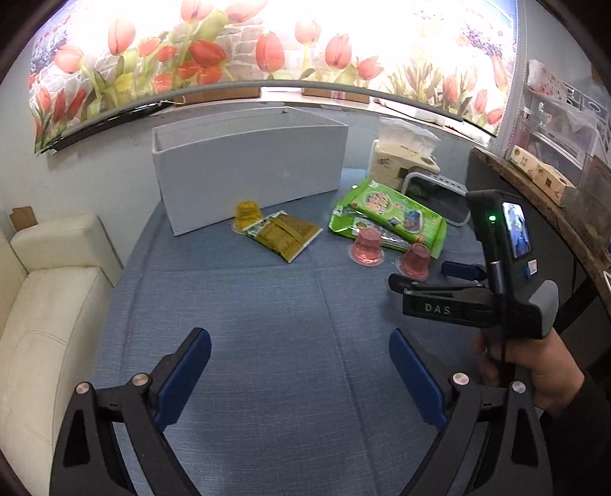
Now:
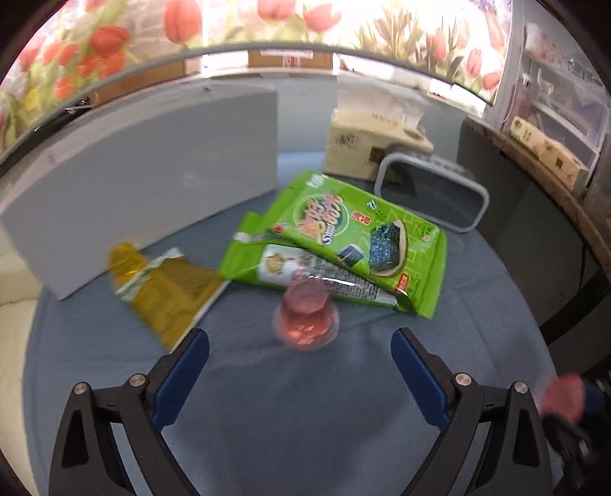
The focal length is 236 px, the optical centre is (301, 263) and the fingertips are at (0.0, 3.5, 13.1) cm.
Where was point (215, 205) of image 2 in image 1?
[297, 193]
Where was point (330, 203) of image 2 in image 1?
[382, 196]
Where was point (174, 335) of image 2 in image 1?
[289, 254]
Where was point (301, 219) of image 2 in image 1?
[367, 202]
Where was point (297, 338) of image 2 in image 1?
[361, 259]
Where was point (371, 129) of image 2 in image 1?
[400, 155]
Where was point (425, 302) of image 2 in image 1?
[433, 250]
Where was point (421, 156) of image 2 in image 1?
[430, 174]
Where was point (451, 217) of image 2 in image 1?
[451, 216]
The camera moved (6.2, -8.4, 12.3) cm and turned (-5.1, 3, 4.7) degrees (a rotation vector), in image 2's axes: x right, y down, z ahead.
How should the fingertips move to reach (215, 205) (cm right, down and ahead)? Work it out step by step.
Same point in image 1: (297, 193)
Lens distortion: too large to triangulate
Depth ≈ 22.4 cm
Right of the camera ≈ -8.9 cm
Down from the camera ≈ -6.0 cm
Offset = (right, down, depth) − fingertips = (-8.9, -6.0, 22.4) − (0.0, 3.5, 13.1) = (-8.9, -9.5, 9.3) cm
Between the fingers? no
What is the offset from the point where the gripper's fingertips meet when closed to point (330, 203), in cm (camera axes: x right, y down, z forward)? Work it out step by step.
Same point in image 1: (382, 196)
Lens distortion: too large to triangulate
Depth ≈ 18.6 cm
Right of the camera ≈ 2.3 cm
Down from the camera ≈ -4.9 cm
Offset = (right, down, depth) − fingertips = (2.3, -4.9, 18.6) − (0.0, 3.5, 13.1) = (2.3, -8.4, 5.5) cm
Between the fingers? no
